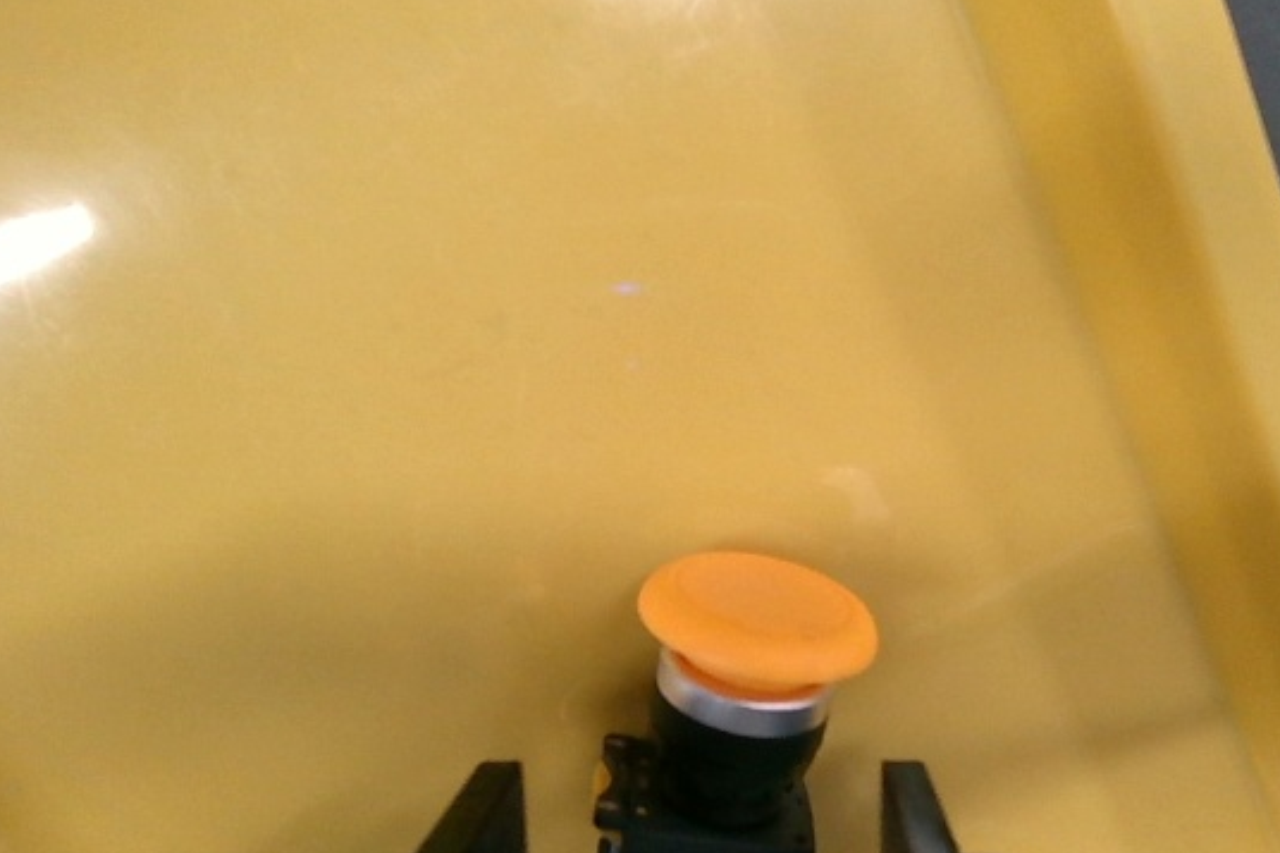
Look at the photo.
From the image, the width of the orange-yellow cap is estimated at 4 centimeters.
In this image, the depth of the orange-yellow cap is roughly 14 centimeters.
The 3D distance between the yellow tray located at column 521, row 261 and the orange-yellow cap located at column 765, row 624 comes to 7 centimeters.
